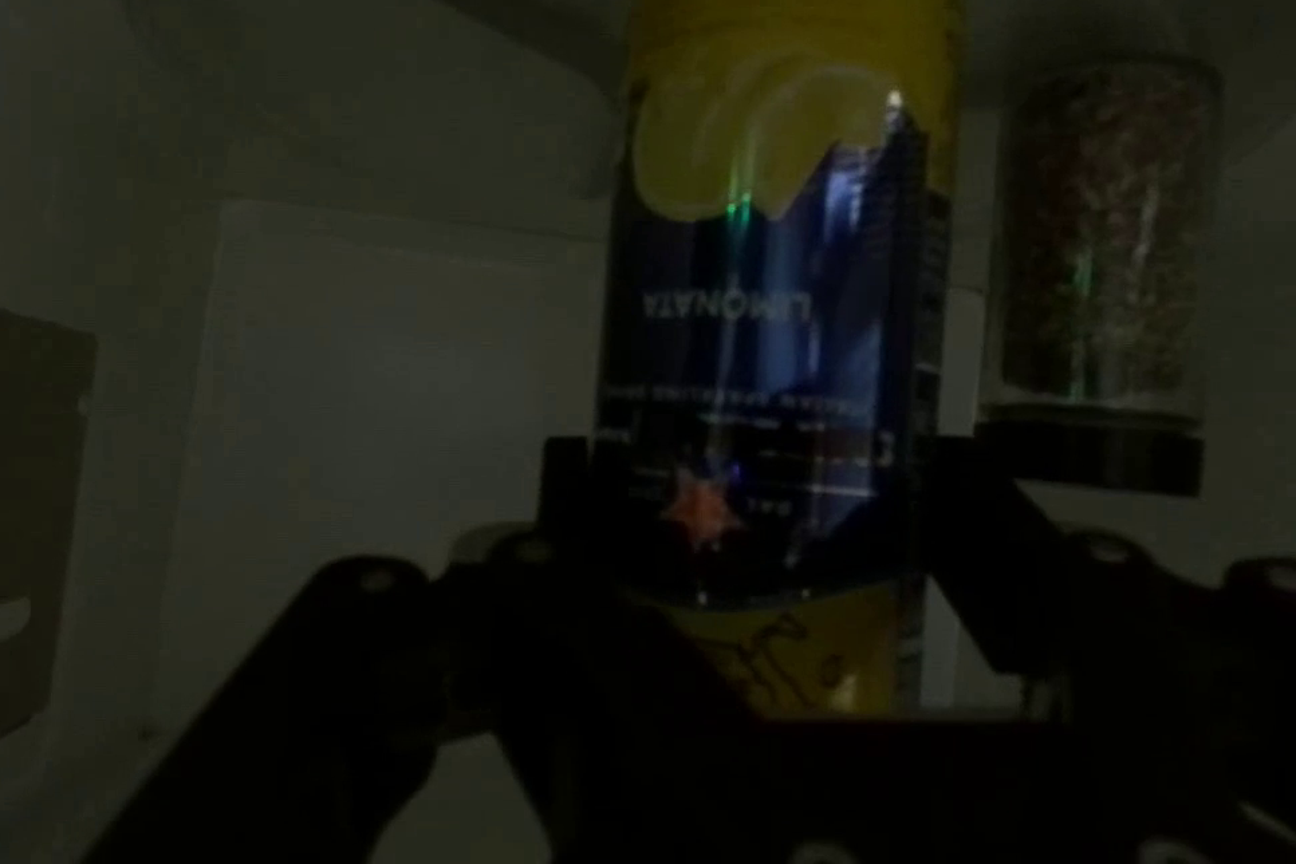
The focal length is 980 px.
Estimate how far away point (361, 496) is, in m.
0.431
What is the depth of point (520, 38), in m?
0.227
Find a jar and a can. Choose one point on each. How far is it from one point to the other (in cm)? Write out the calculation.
Jar: pixel (1105, 247), depth ≈ 19.9 cm
Can: pixel (775, 303), depth ≈ 14.3 cm
Gap across the image ≈ 8.0 cm
Depth gap = 19.9 - 14.3 = 5.6 cm
Distance = sqrt(gap across the image^2 + depth gap^2) = sqrt(8.0^2 + 5.6^2) = 9.8 cm
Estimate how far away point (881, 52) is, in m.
0.146
